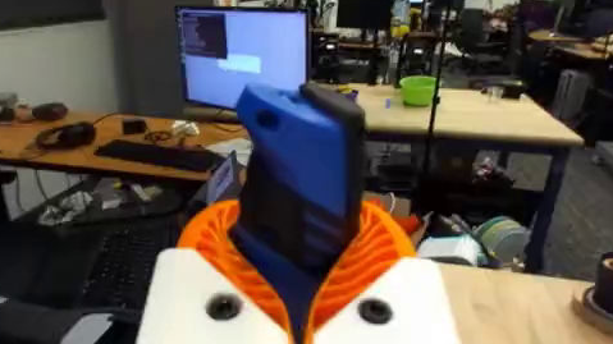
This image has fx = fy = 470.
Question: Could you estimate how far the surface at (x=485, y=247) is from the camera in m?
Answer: 1.09 m

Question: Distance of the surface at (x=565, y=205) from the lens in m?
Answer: 3.26 m

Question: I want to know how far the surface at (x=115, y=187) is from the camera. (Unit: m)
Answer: 3.06 m

